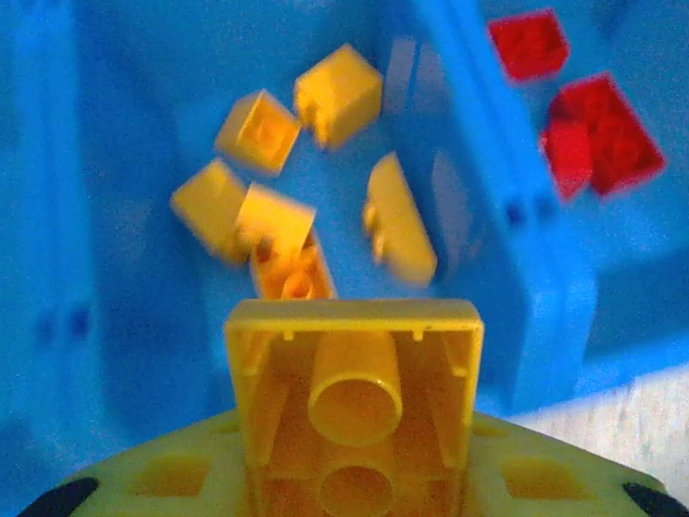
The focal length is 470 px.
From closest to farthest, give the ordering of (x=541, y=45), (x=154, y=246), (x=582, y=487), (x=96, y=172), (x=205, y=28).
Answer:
(x=582, y=487), (x=96, y=172), (x=154, y=246), (x=205, y=28), (x=541, y=45)

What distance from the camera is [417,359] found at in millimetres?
76

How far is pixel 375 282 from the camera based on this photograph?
0.839 feet

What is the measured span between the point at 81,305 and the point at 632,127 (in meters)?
0.28

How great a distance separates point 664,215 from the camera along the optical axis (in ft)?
0.86

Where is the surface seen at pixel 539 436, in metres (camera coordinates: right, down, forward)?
(0.032, 0.029, 0.076)

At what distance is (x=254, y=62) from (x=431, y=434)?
0.823 ft

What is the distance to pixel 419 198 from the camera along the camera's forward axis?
245 mm

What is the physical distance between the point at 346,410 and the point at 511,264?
97 millimetres

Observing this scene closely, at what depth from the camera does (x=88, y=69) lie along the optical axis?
185 millimetres

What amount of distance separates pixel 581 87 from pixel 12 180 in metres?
0.34

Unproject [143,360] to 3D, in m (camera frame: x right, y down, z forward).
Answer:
(-0.072, 0.037, 0.169)

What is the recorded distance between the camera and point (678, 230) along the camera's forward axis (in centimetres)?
25.8

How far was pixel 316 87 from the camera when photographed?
0.26 metres

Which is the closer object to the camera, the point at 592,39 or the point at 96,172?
the point at 96,172

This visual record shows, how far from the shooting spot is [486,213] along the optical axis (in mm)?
160

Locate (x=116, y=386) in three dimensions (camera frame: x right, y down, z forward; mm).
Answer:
(-72, 40, 147)

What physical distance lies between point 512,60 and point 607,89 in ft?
0.18

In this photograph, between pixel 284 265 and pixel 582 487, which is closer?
pixel 582 487

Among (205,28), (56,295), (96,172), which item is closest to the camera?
(56,295)

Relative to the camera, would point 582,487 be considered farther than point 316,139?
No

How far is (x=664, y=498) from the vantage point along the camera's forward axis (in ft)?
0.19

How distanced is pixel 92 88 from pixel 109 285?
0.08 metres
